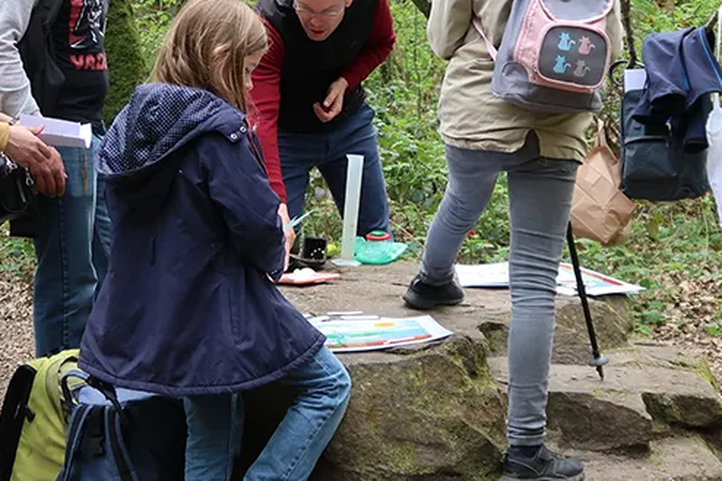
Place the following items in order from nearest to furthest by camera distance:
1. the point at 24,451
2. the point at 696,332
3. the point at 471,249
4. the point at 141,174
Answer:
the point at 141,174 < the point at 24,451 < the point at 696,332 < the point at 471,249

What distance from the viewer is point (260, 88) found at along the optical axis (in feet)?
15.5

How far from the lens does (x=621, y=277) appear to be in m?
7.36

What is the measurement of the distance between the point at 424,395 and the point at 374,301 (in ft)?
2.49

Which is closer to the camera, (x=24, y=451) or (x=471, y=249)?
(x=24, y=451)

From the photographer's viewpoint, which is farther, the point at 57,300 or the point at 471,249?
the point at 471,249

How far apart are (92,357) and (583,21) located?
5.89 ft

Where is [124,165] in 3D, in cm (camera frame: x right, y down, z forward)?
(-69, -22, 334)

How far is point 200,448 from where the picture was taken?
357cm

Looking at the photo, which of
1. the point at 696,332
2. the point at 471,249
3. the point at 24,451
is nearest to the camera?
the point at 24,451

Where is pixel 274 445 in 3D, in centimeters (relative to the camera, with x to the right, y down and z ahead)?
(-27, 63, 355)

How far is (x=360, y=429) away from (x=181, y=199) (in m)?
1.01

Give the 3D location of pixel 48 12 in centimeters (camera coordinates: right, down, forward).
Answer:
(-116, -85, 428)

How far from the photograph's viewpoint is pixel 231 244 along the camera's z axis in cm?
340

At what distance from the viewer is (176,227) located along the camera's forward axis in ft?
11.0

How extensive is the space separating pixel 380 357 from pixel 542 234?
0.73 metres

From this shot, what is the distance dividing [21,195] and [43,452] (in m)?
0.89

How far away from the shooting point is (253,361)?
3.38 m

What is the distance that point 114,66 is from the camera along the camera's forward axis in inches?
283

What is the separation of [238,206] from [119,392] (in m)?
0.80

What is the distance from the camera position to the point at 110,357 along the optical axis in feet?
11.3

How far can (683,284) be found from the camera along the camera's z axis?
23.8ft
